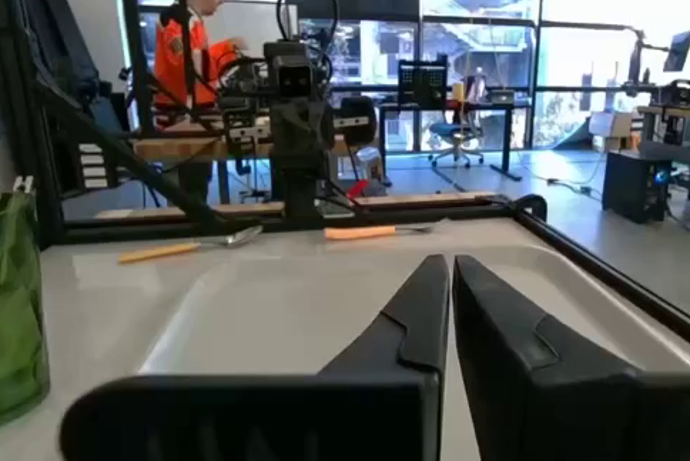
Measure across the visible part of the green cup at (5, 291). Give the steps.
True size ≈ 16.7 cm
Endpoints: (5, 193), (5, 421)
Apparent size = 421 - 193 = 228 px
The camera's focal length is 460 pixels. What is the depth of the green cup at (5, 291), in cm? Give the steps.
Distance = focal length · true size / apparent size = 460 · 16.7 / 228 = 33.7 cm
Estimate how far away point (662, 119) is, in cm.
357.0
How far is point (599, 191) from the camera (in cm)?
408.6
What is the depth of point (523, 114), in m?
5.39
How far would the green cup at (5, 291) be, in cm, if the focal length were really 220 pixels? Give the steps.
Distance = focal length · true size / apparent size = 220 · 16.7 / 228 = 16.1 cm
